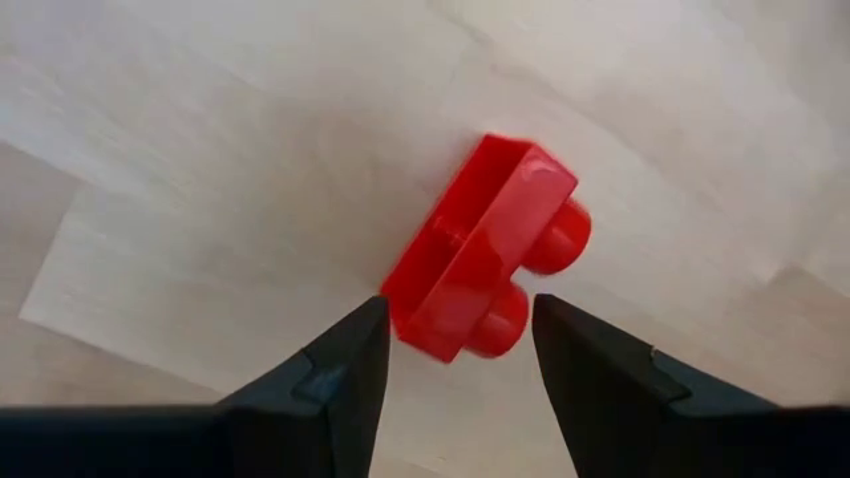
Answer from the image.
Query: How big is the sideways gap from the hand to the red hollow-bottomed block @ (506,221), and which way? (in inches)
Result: 0.5 in to the right.
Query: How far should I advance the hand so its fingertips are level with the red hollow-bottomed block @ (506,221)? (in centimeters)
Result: Roughly 1.5 cm.
